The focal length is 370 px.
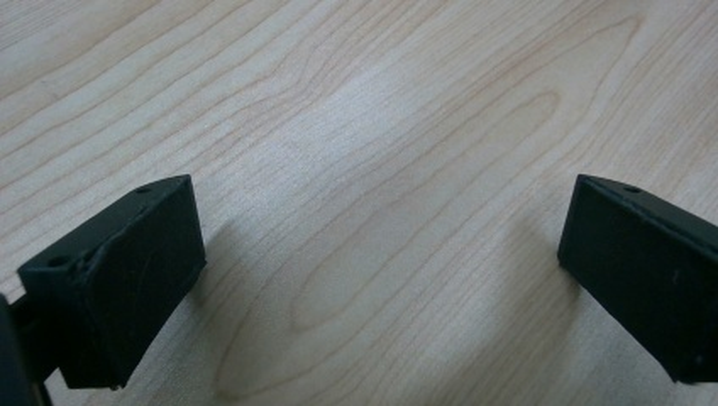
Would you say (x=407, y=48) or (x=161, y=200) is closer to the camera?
(x=161, y=200)

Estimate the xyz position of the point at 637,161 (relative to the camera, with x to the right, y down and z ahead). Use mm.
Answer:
(85, -13, 112)

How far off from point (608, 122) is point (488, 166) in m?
0.044

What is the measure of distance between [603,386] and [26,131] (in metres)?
0.177

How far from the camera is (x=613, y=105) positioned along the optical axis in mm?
119

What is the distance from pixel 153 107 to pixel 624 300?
13.5 centimetres

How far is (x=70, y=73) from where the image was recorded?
0.392 feet

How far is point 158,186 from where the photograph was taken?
76 millimetres

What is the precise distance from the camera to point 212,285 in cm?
9.7

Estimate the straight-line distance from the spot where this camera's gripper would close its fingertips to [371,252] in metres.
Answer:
0.017

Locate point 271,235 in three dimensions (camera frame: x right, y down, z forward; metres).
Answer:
(-0.024, 0.009, 0.102)

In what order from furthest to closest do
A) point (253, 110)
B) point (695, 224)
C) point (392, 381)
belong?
point (253, 110)
point (392, 381)
point (695, 224)

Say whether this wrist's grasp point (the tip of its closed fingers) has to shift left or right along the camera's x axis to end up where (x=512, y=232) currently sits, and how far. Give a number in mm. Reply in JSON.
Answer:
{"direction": "right", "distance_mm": 33}

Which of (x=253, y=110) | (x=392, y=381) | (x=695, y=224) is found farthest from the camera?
(x=253, y=110)

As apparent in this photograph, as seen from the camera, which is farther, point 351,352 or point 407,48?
point 407,48

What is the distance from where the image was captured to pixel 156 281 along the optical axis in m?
0.068

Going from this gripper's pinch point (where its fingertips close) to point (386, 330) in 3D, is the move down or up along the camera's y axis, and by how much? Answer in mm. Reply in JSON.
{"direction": "down", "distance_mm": 31}

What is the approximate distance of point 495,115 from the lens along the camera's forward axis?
0.117m

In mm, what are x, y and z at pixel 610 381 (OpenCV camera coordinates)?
(62, 44, 90)

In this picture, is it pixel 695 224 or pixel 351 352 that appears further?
pixel 351 352

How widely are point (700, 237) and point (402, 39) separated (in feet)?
0.329

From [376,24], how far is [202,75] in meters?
0.062

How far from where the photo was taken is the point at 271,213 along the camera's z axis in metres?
0.104

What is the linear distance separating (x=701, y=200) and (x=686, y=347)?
7.0 cm

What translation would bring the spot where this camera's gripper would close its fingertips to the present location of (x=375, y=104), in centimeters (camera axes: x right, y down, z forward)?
(-0.5, -3.4, 0.6)

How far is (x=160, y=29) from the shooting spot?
12.7 centimetres

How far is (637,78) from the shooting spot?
0.123 m
